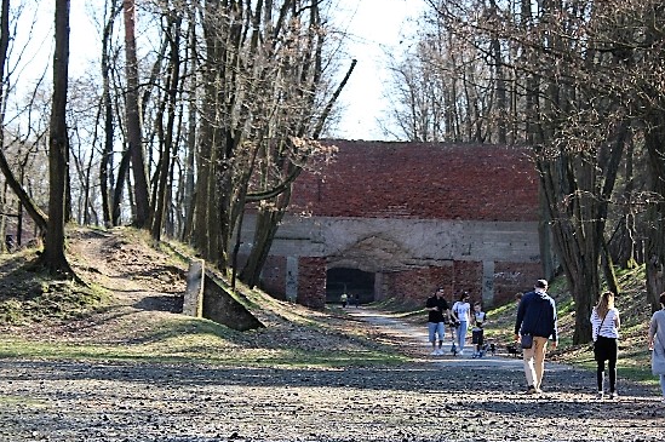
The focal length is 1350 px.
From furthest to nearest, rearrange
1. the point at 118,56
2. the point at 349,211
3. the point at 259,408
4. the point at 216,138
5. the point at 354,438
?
the point at 349,211
the point at 118,56
the point at 216,138
the point at 259,408
the point at 354,438

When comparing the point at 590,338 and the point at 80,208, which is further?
the point at 80,208

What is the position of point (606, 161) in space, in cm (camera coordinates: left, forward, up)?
(-692, 3388, 150)

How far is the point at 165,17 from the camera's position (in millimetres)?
34641

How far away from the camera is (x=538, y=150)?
30043 mm

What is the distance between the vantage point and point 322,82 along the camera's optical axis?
1612 inches

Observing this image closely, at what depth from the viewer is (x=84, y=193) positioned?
224ft

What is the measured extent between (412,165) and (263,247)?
13901mm

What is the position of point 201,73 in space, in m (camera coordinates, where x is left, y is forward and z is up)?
(3.37, 34.80, 3.81)

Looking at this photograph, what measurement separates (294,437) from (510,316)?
3525cm

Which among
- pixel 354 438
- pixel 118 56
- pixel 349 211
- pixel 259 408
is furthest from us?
pixel 349 211

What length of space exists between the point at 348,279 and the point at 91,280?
141ft

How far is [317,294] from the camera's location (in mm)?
56238

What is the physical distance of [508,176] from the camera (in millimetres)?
56219

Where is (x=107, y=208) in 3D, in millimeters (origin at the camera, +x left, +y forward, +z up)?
(8261, 49566, 444)

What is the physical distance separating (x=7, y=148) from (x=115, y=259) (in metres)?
22.8

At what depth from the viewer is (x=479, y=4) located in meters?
24.0

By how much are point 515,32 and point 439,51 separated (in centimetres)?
1062

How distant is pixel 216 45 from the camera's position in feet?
110

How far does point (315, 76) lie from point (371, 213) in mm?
17278

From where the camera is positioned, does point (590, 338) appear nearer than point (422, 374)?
No

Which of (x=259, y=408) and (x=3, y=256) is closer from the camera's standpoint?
(x=259, y=408)

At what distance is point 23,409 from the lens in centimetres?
1547
